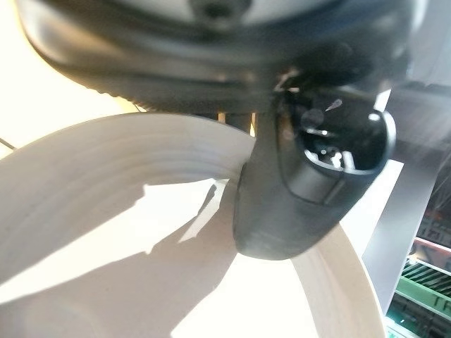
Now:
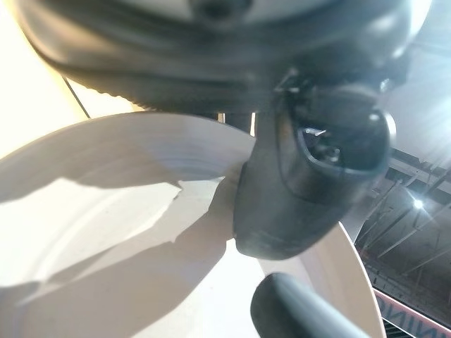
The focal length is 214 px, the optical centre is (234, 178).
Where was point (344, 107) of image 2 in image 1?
moved
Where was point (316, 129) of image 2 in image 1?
moved
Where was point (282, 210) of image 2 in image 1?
on the gripper
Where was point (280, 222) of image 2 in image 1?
on the gripper
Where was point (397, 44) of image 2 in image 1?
on the gripper
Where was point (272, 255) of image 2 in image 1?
on the gripper
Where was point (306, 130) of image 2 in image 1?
moved
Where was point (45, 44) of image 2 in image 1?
on the gripper
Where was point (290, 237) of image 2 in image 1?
on the gripper
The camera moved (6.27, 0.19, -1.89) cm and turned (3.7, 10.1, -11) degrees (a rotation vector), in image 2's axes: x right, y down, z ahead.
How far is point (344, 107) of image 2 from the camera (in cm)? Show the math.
Match in image 1: it moved, so can't triangulate
Depth by eye ≈ 5.4 cm
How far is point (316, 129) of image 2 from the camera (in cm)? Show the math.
Match in image 1: it moved, so can't triangulate
Depth by eye ≈ 5.4 cm
